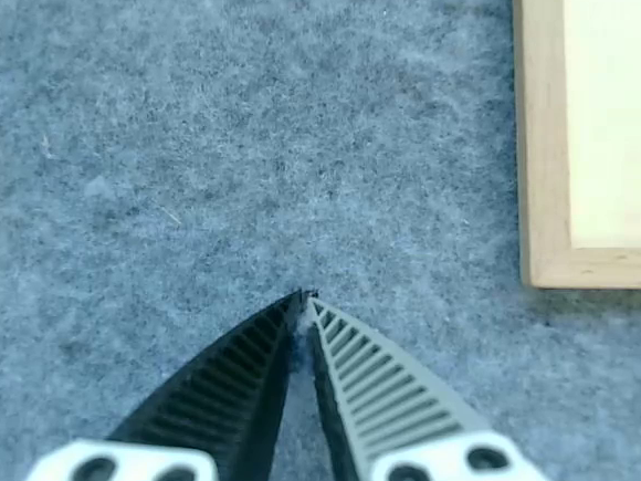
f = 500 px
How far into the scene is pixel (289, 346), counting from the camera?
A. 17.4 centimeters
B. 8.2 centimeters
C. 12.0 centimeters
C.
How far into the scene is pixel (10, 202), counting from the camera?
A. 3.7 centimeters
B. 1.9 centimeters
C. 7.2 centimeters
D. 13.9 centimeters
D.
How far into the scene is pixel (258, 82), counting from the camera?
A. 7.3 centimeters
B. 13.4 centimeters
B.
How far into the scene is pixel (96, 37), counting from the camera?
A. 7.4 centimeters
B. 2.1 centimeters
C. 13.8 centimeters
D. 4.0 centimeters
C.
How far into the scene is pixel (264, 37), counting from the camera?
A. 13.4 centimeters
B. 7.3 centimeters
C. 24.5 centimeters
A.
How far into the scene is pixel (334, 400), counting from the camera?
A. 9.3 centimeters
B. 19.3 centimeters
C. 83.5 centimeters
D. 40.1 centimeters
A.
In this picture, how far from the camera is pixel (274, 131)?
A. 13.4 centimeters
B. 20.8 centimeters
A.
